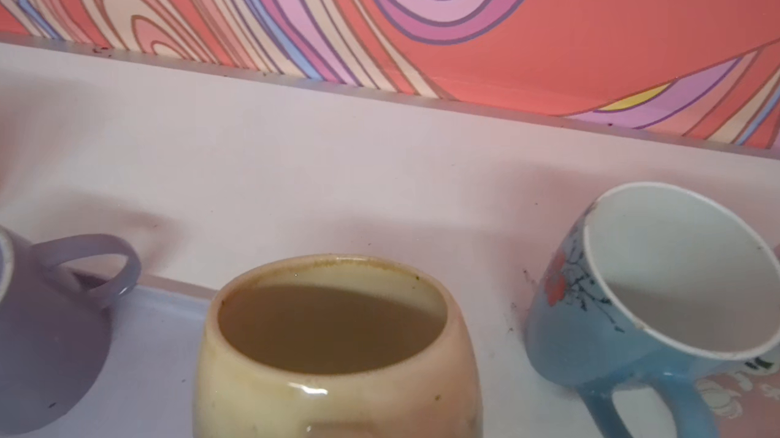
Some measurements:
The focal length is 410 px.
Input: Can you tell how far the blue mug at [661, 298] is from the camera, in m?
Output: 0.219 m.
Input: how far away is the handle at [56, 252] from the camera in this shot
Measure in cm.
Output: 21.4 cm.
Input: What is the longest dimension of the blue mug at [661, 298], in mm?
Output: 115 mm.
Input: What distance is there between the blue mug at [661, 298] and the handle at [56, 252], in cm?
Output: 32.0 cm.
